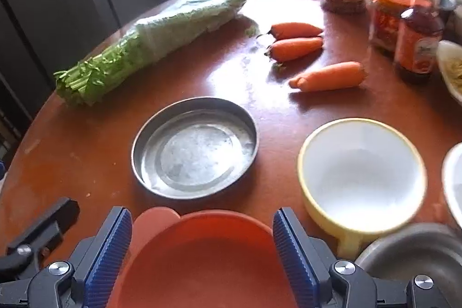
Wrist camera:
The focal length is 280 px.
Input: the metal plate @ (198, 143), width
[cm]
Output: That'd be about 14.0 centimeters.
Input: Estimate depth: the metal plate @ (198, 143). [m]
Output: 0.322 meters.
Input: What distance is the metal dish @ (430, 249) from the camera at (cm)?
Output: Roughly 15.5 centimeters.
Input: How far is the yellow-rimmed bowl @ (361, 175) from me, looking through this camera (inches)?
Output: I'd estimate 9.6 inches.
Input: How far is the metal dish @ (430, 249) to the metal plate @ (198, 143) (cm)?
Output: Estimated: 26.0 centimeters.
